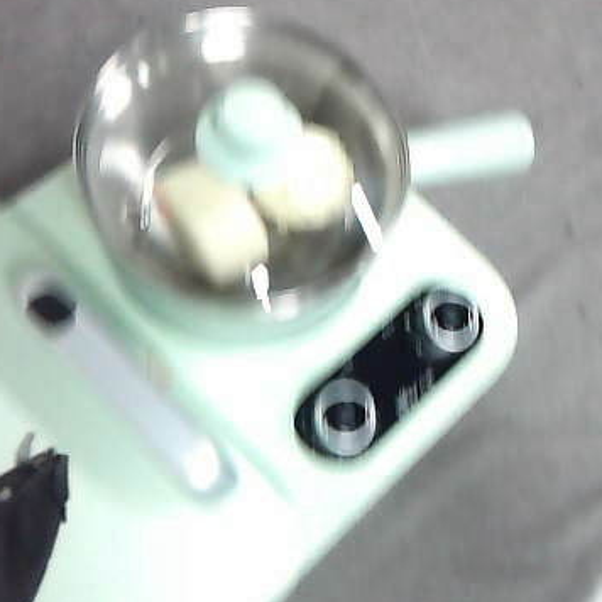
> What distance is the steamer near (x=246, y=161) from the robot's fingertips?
From the fingertips, the distance to the steamer near (x=246, y=161) comes to 232mm.
